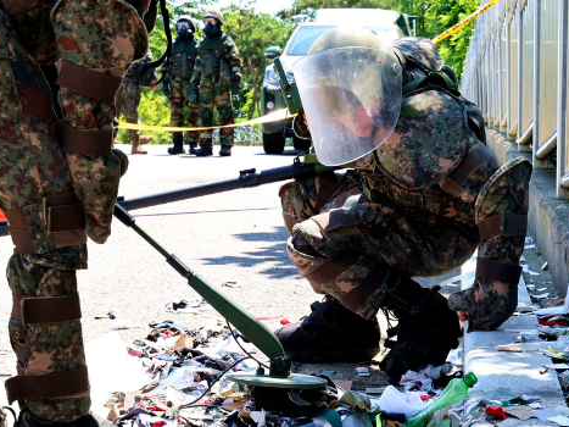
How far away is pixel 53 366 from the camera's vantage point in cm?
235

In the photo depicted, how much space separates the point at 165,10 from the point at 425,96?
98 cm

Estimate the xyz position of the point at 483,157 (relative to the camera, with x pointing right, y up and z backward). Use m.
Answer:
(0.69, 0.19, -3.02)

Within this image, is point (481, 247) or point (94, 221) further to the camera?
point (481, 247)

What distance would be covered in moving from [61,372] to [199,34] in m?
32.3

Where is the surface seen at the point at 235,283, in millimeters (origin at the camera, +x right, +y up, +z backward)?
(-264, -380, -4756)

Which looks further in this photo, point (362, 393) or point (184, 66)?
point (184, 66)

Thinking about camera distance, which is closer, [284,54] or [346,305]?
[346,305]

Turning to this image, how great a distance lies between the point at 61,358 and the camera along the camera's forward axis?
2363 millimetres

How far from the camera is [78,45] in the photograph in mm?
2325

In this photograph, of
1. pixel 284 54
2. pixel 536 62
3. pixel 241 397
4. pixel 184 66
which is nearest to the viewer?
pixel 241 397

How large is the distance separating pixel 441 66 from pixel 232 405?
58.6 inches

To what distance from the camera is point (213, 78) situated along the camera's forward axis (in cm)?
1426

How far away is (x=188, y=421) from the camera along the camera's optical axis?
109 inches

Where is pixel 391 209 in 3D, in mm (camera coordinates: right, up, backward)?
(414, 16, -3370)

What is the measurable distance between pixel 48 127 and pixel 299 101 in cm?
122

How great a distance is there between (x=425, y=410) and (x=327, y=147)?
1.00m

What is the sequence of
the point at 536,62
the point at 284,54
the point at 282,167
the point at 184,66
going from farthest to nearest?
the point at 184,66 → the point at 284,54 → the point at 536,62 → the point at 282,167

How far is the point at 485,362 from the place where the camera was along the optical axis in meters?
2.77

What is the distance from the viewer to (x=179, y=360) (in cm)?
336

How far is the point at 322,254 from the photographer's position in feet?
10.5

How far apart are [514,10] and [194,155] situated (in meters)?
7.62

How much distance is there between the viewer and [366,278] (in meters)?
3.16
